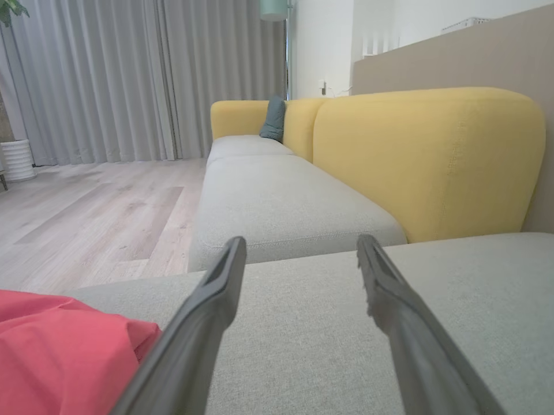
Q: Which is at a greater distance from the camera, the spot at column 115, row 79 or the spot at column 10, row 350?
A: spot at column 115, row 79
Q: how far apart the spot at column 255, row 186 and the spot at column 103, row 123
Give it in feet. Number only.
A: 10.6
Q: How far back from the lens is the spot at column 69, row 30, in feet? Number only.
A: 10.2
